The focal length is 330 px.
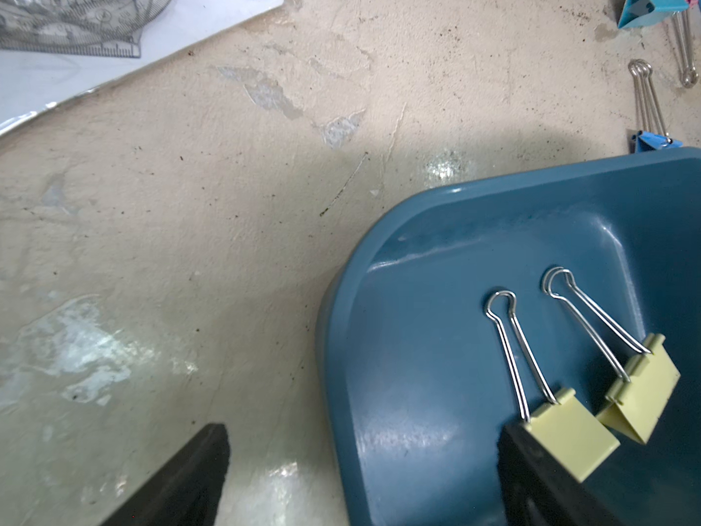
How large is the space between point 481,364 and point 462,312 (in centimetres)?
2.7

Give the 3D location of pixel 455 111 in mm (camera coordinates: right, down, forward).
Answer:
(60, -80, 180)

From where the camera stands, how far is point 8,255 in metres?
0.119

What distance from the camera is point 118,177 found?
13.0 cm

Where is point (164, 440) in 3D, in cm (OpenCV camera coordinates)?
(-6.7, 6.0, 12.6)

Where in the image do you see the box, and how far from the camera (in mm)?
[420,324], 160 mm

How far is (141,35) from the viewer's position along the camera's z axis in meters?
0.135

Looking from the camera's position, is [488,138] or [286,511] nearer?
[286,511]

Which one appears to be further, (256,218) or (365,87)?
(365,87)

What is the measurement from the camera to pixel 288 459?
137 millimetres

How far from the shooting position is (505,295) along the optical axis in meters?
0.176

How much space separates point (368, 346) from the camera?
0.151m

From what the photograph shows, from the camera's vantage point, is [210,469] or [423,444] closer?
[210,469]

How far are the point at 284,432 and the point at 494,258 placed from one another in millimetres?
131

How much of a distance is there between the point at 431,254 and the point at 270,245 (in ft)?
0.257

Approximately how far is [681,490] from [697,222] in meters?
0.134

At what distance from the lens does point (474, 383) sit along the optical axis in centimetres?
16.4

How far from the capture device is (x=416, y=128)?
0.171m
